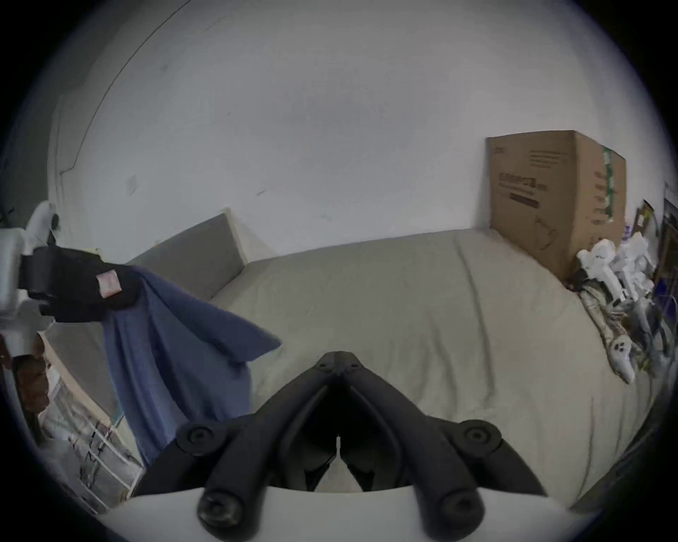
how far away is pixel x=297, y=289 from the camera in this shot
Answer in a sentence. The picture puts pixel x=297, y=289 at a depth of 0.758 m.
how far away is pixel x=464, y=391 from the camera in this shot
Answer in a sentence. The picture puts pixel x=464, y=391 at a depth of 0.274 m.
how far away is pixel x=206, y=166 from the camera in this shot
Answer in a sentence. The picture puts pixel x=206, y=166 at a depth of 0.973 m.
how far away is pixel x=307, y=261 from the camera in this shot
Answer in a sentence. The picture puts pixel x=307, y=261 at a depth of 1.004 m.
